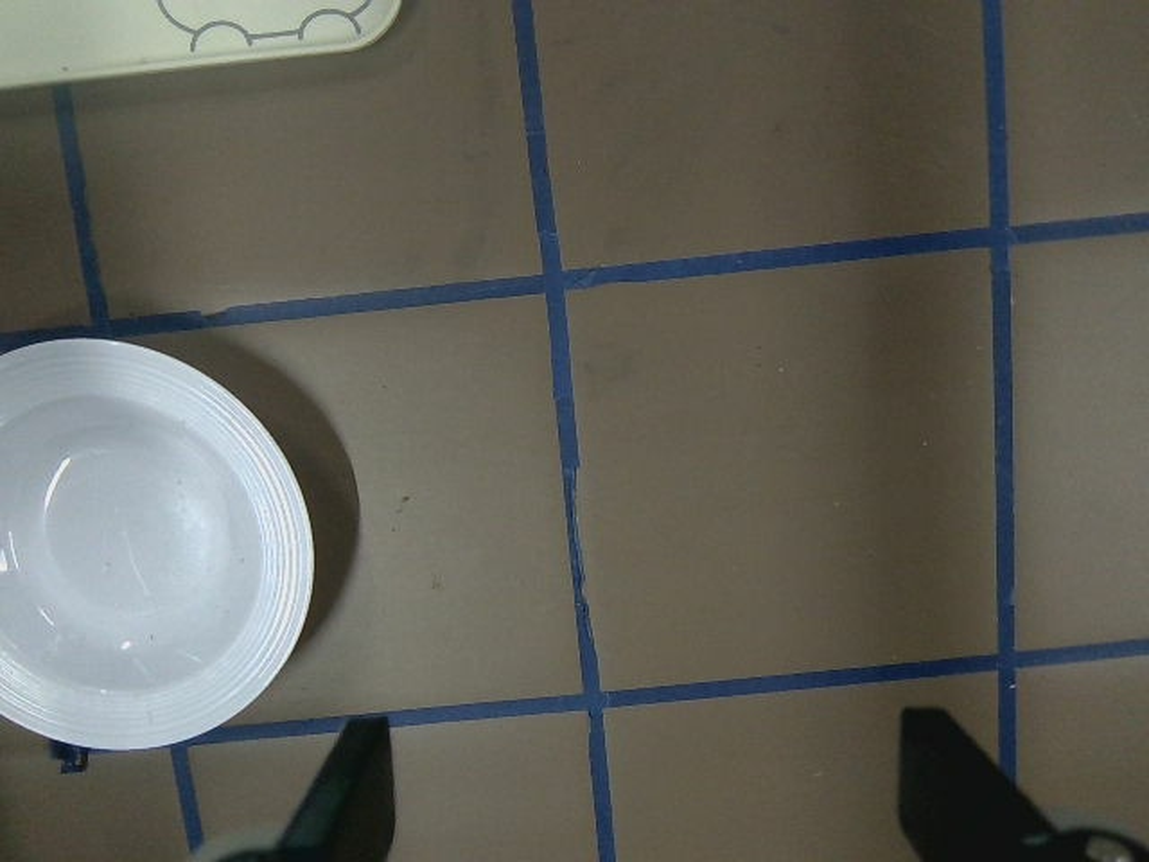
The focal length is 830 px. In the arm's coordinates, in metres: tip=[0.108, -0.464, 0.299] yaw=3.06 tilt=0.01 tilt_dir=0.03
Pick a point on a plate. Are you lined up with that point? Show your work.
Plate: at (157, 557)
Where the gripper would land: (609, 483)
Offset right in the picture ≈ -0.254 m
Offset up in the picture ≈ -0.037 m
Picture right, in the arm's axes = (cos(yaw), sin(yaw)) = (cos(3.06), sin(3.06)) = (-0.997, 0.082)
Picture up, in the arm's axes = (-sin(yaw), cos(yaw)) = (-0.082, -0.997)
Move = offset right * picture right + offset up * picture up = -0.254 * (-0.997, 0.082) + (-0.037) * (-0.082, -0.997) = (0.256, 0.016) m
New position = tip + move = (0.108, -0.464) + (0.256, 0.016) = (0.364, -0.448) m
Distance to move = sqrt(0.256^2 + 0.016^2) = 0.256 m
Lined up (within 0.02 m)? 0.256 >= 0.02, so no
